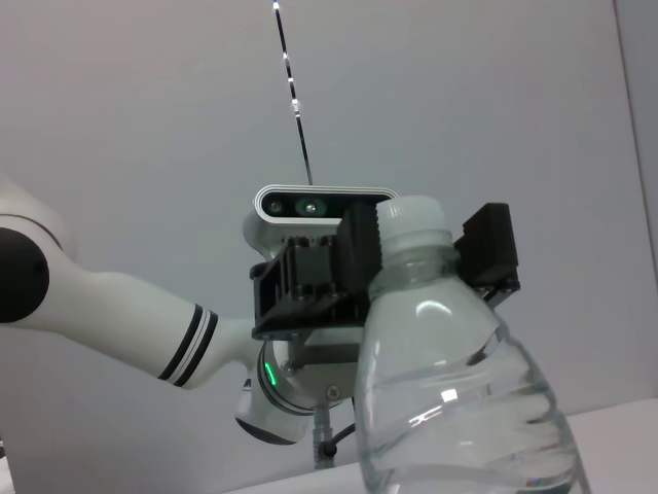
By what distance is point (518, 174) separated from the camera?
77.6 cm

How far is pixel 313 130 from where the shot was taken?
747 mm

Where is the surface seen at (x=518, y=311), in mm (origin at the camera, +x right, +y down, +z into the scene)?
(232, 80, 792)

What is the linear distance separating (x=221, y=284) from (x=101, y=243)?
5.62 inches

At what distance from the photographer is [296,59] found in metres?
0.735

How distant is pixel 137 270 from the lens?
2.376ft

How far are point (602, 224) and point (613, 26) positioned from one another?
0.242 metres

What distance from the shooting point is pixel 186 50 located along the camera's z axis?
714 mm

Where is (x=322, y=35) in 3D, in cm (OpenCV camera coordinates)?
(-1.6, -25.0, 73.5)

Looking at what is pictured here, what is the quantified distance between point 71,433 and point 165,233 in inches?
9.68

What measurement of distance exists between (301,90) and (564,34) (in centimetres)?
32.6

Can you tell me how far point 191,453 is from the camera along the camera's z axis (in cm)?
73.1

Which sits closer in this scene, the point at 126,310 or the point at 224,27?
the point at 126,310

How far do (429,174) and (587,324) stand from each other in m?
0.281

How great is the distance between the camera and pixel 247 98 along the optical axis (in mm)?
730

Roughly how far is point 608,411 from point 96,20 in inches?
30.02

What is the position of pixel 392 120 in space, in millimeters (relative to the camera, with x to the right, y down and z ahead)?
(68, -155, 756)

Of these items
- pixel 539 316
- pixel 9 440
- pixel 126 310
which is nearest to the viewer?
pixel 126 310

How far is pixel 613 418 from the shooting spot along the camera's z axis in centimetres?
75.9

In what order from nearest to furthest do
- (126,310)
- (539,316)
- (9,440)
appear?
(126,310) → (9,440) → (539,316)

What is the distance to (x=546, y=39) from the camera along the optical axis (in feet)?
2.495

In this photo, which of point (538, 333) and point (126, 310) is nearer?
point (126, 310)
